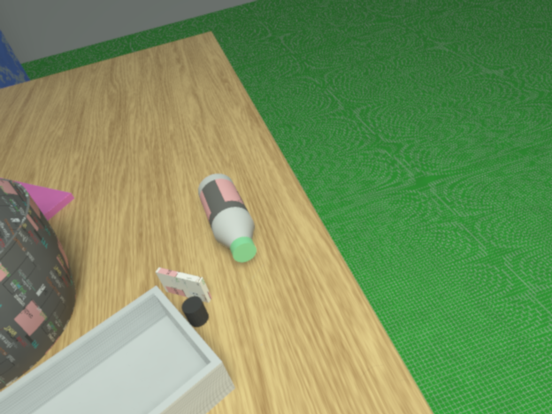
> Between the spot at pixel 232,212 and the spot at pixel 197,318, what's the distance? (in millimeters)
139
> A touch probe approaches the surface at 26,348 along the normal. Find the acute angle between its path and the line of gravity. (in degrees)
76
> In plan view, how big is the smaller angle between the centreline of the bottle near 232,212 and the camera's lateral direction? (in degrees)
70
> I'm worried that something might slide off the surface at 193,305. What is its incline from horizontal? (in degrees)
1
